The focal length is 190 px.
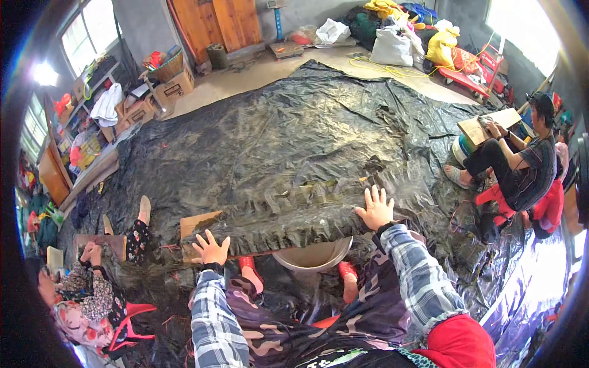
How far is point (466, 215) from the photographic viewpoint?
899mm

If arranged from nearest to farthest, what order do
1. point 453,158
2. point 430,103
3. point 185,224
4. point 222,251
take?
point 222,251
point 185,224
point 453,158
point 430,103

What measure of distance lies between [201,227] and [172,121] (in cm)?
148.9

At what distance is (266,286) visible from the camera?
0.80 m

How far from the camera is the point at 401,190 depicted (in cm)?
59.7

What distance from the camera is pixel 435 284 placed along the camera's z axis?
24.8cm

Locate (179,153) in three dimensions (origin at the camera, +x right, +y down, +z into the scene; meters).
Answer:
(-0.969, -0.220, 1.231)

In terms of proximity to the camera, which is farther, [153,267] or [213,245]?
[153,267]

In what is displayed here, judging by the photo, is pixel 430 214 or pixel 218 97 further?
pixel 218 97

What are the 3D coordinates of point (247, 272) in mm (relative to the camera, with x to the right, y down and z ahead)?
(-254, 412, 762)

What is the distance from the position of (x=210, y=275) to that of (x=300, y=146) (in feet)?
3.12

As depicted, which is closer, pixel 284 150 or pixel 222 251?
pixel 222 251

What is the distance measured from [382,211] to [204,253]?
535 mm

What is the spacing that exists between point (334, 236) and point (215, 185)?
84.1cm

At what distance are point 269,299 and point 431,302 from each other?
0.75 meters

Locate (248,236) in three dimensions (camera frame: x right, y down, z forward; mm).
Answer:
(-169, 168, 544)

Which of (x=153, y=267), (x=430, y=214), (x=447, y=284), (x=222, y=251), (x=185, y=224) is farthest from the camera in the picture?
(x=430, y=214)

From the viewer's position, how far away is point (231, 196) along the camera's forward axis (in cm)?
102.1

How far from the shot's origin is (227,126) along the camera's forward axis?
1.32m

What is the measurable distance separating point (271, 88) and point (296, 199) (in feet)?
4.29

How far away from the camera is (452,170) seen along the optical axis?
998 mm

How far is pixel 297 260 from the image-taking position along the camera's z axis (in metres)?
0.80

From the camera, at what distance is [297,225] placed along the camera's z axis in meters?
0.56
